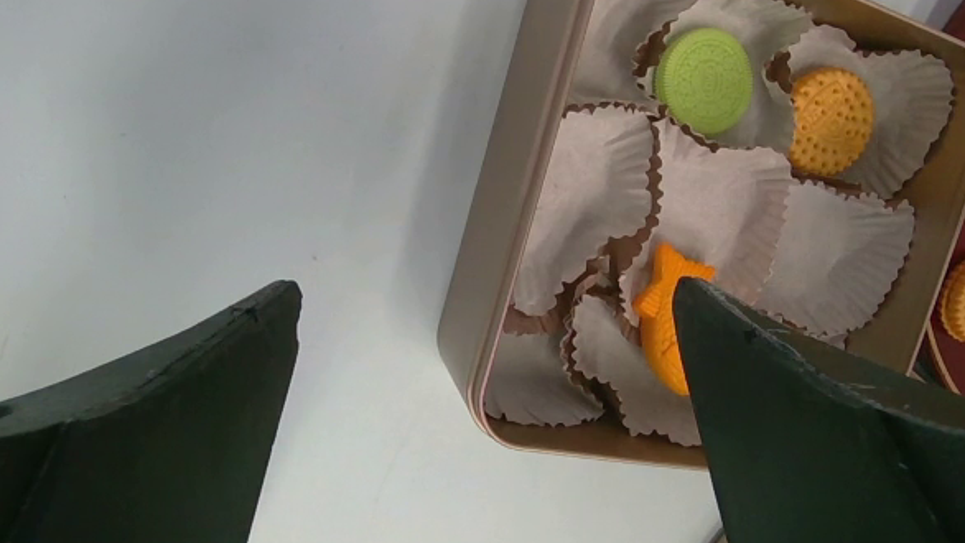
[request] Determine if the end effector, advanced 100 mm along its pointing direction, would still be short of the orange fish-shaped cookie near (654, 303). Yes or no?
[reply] No
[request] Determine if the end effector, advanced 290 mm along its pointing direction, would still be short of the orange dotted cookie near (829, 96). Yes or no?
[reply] No
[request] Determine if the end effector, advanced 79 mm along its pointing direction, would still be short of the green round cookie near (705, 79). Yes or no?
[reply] Yes
